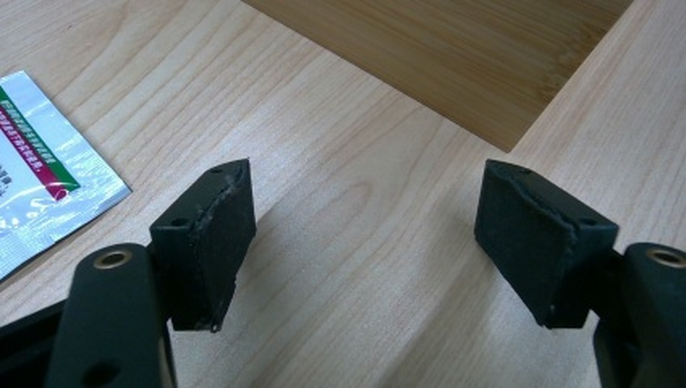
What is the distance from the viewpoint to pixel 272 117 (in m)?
0.12

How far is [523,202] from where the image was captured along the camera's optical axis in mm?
71

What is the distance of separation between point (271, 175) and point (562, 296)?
0.271 feet

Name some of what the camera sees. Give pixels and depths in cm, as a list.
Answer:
- loose tea sachet (41, 170): 10.4 cm
- bare table (364, 340): 9.1 cm

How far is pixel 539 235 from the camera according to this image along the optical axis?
0.07 m

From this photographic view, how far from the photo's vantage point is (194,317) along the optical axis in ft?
0.22

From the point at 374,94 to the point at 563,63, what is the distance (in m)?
0.06

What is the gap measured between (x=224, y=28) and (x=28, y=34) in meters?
0.08

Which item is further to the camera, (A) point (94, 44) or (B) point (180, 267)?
(A) point (94, 44)

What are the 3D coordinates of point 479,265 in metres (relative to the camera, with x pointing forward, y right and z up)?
(0.099, 0.039, -0.020)

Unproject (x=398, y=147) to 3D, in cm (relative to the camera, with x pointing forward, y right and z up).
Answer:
(11.6, 1.8, 1.5)

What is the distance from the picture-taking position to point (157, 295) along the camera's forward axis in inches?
2.20

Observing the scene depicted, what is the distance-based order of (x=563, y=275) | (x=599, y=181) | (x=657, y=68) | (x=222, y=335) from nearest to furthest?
(x=563, y=275) → (x=222, y=335) → (x=599, y=181) → (x=657, y=68)

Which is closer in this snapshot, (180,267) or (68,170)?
(180,267)

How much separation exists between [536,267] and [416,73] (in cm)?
7.2

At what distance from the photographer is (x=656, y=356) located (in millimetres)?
46

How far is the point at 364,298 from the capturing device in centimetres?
9.5

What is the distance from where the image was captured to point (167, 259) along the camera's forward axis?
6.3 centimetres
